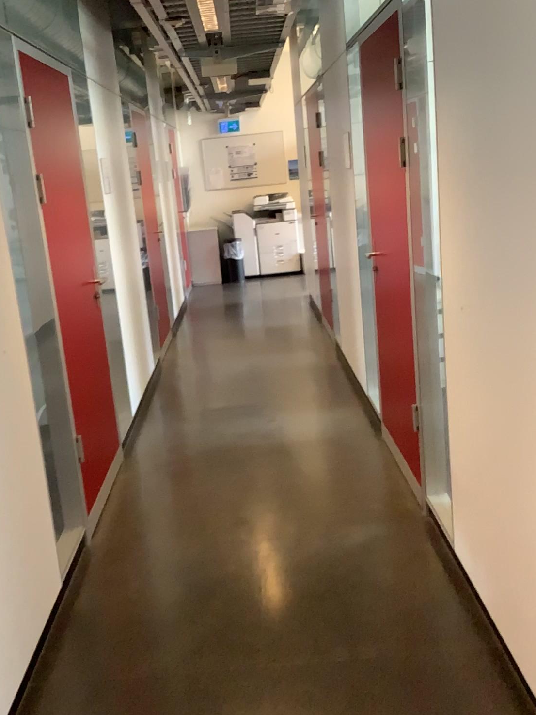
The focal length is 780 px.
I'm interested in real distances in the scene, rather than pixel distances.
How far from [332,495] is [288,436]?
87cm

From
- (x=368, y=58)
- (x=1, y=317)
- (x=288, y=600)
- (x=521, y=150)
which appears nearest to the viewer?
(x=521, y=150)

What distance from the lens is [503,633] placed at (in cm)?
231

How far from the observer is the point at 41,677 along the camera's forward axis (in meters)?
2.55

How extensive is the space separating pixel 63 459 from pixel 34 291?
72cm

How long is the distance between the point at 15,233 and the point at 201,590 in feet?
5.03

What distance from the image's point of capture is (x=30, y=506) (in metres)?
2.64

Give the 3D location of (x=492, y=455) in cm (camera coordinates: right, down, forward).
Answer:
(65, 28, 228)

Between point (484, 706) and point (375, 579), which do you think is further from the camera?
point (375, 579)

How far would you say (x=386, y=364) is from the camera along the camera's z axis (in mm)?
3723

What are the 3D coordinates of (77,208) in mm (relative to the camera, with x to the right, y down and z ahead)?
(-954, -748, 3837)

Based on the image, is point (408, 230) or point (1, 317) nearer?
point (1, 317)

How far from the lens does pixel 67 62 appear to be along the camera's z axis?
404 cm

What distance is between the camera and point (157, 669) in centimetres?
254

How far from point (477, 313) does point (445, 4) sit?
97cm

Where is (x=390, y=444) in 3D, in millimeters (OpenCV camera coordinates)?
(637, 453, 4100)

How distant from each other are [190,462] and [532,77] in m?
3.04

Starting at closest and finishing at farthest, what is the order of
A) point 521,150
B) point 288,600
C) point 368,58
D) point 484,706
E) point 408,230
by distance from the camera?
point 521,150, point 484,706, point 288,600, point 408,230, point 368,58

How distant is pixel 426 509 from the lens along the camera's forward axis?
11.2 feet

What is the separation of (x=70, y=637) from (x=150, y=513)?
1.00 m

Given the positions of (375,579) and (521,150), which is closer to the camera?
(521,150)

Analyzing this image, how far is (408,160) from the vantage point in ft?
10.3

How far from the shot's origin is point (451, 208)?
249cm
